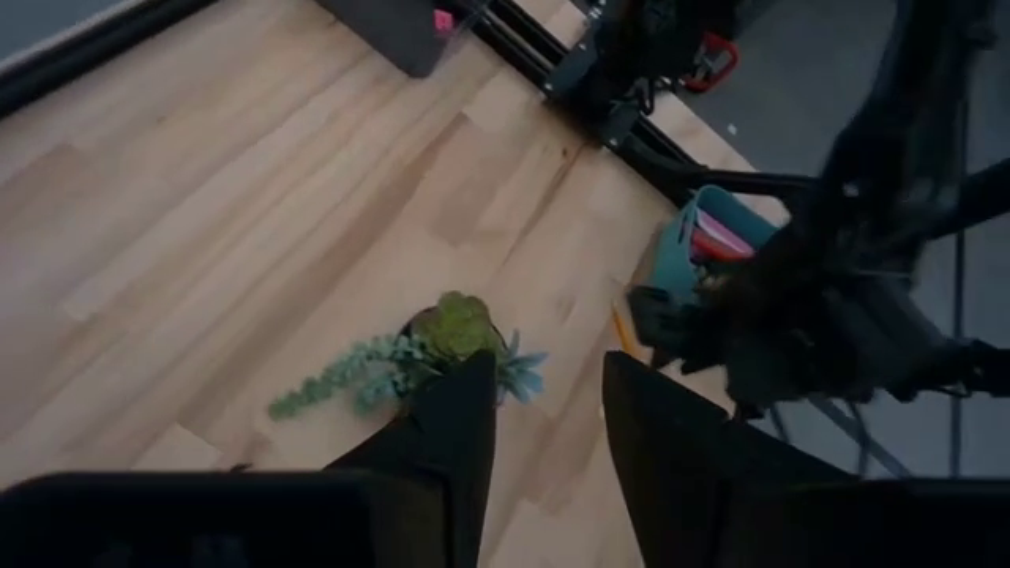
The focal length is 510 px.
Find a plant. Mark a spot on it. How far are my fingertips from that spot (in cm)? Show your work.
Where the fingertips would meet: pixel (555, 378), depth ≈ 11.0 cm
Plant: pixel (384, 365), depth ≈ 41.2 cm
Ahead = object depth − fingertip depth = 41.2 − 11.0 = 30.2 cm
Right of the fingertips ≈ -11.0 cm
Down from the fingertips ≈ 4.3 cm
Total distance = √(ahead² + right² + down²) = √(30.2² + (-11.0)² + 4.3²) = 32.4 cm
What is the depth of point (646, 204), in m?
0.68
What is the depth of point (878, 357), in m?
0.33
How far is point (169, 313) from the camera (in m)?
0.40
